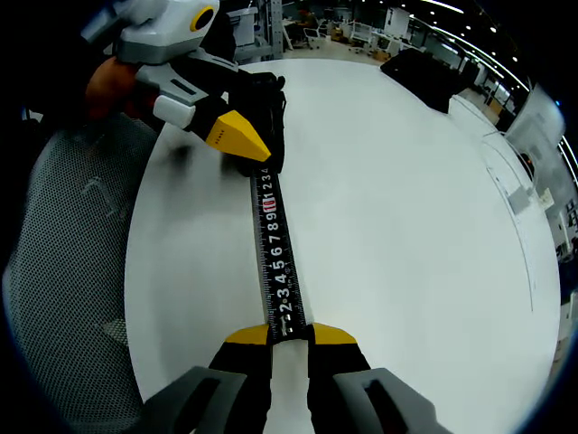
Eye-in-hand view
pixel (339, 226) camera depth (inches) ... 6
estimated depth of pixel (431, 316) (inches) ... 5
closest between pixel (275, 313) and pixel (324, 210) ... pixel (275, 313)
